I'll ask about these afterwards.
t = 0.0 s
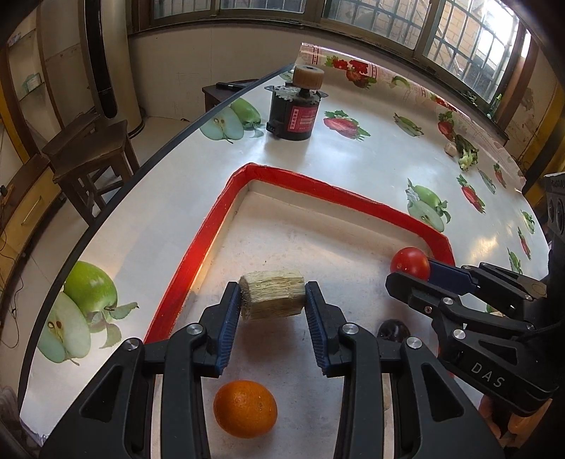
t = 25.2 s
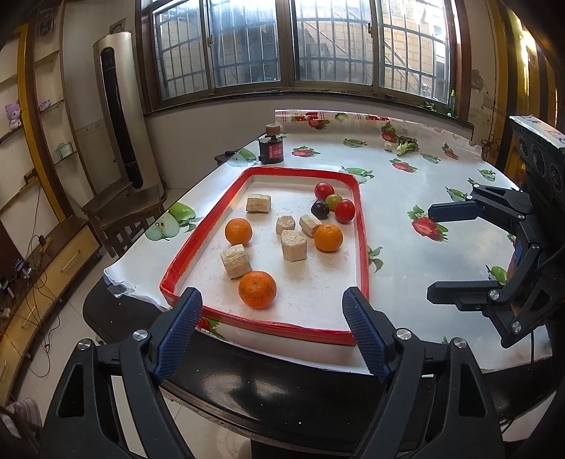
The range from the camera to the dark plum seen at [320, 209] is 30cm.
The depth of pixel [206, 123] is 157cm.
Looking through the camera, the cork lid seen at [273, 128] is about 45cm away.
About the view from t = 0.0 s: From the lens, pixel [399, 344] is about 7cm away.
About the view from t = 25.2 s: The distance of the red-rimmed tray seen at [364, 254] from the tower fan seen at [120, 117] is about 193cm.
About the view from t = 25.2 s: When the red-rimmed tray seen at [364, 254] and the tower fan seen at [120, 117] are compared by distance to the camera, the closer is the red-rimmed tray.
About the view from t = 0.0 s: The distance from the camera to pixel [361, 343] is 7cm.
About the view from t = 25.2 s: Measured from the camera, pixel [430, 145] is 60cm away.
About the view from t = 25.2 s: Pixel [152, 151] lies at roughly 186cm from the camera.
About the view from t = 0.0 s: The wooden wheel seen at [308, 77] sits 18cm from the camera.
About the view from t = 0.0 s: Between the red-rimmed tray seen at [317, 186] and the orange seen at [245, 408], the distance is 16cm.
